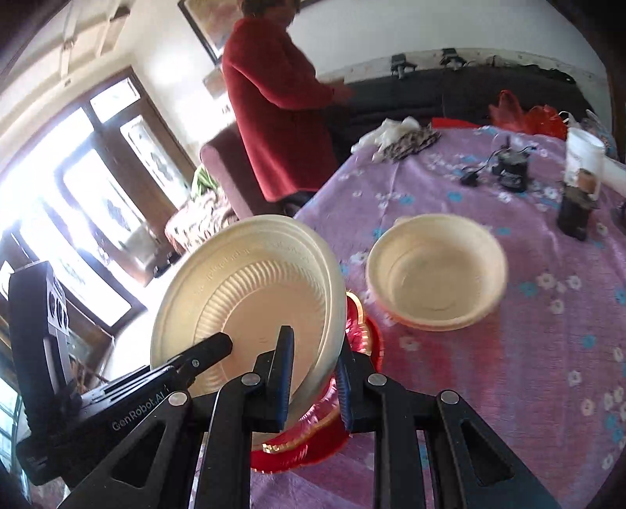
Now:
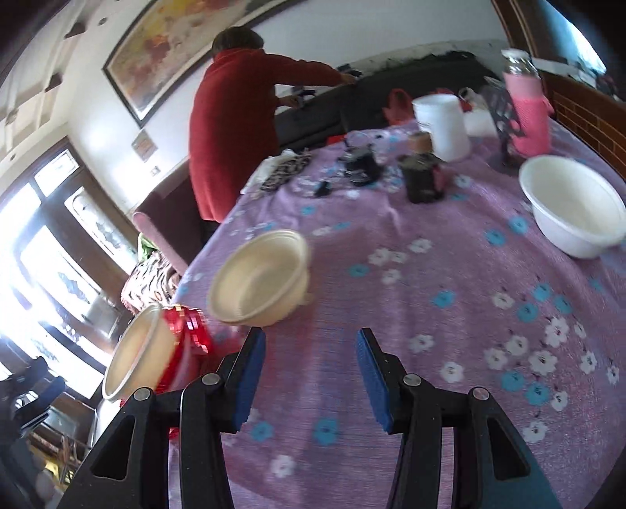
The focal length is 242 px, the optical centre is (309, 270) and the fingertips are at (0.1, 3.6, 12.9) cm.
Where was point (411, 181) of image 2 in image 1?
[570, 213]
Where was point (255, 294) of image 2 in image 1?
[410, 281]
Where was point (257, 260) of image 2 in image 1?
[416, 241]
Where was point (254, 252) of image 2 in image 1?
[415, 231]
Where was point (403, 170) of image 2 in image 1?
[565, 198]
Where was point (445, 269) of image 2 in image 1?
[591, 313]
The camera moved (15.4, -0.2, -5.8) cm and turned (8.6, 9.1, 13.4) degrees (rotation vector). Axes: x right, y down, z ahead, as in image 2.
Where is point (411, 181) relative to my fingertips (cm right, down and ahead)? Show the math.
In image 1: (570, 213)
Lens distortion: too large to triangulate
Estimated depth ≈ 28.1 cm
Right of the camera ≈ 13.3 cm
Down from the camera ≈ -11.6 cm
From the fingertips = (right, down, depth) - fingertips = (13.3, -11.6, 28.1) - (0.1, 3.6, 12.9) = (13.2, -15.2, 15.2) cm
Between the fingers? no
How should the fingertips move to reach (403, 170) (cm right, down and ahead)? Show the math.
In image 1: (565, 198)
Lens distortion: too large to triangulate
Estimated depth ≈ 28.1 cm
Right of the camera ≈ 12.4 cm
Down from the camera ≈ -13.2 cm
From the fingertips = (right, down, depth) - fingertips = (12.4, -13.2, 28.1) - (0.1, 3.6, 12.9) = (12.3, -16.8, 15.2) cm
Between the fingers? no
